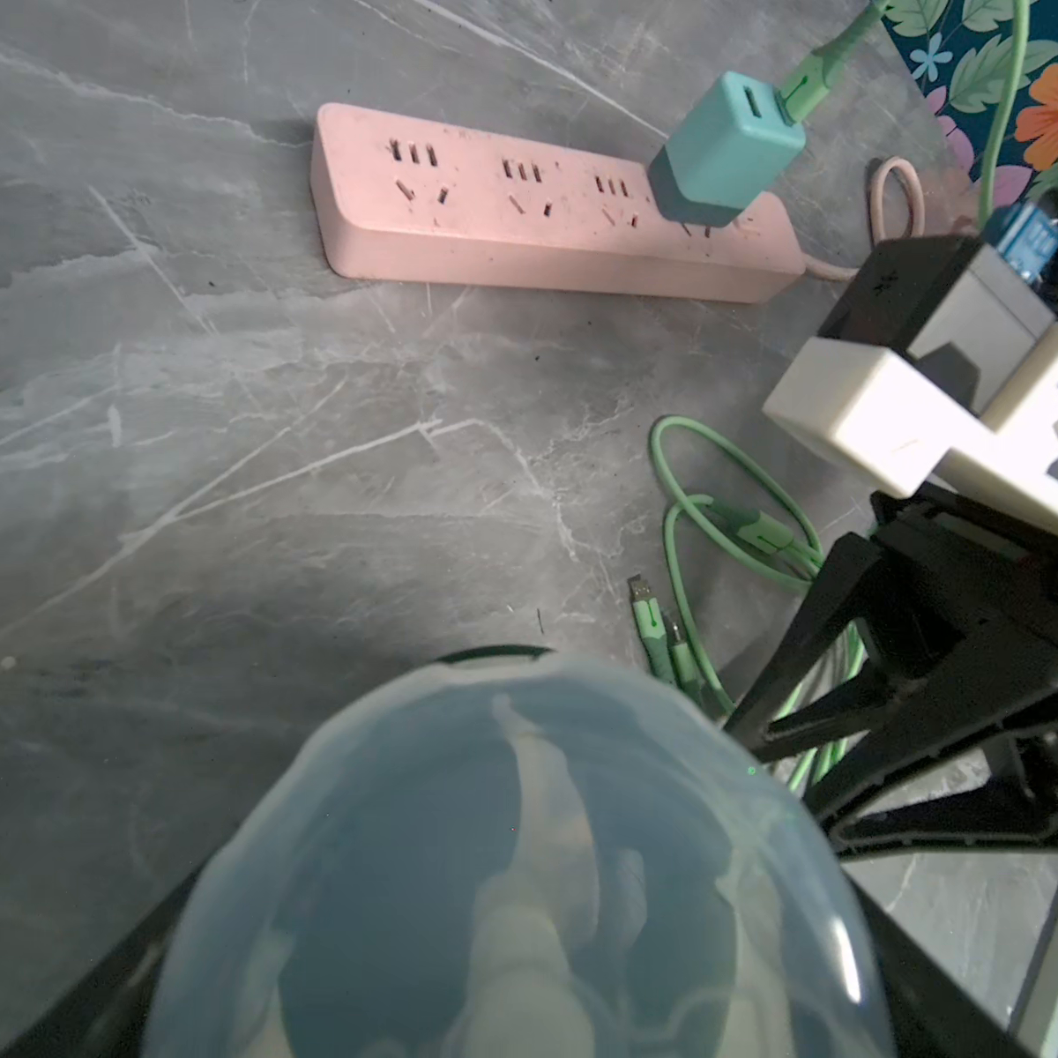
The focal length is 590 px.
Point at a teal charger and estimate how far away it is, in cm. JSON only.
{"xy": [733, 145], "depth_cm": 22.1}
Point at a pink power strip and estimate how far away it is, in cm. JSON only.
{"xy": [445, 204], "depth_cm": 20.0}
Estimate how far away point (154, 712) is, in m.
0.148
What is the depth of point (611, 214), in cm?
23.6
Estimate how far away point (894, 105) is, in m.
0.483
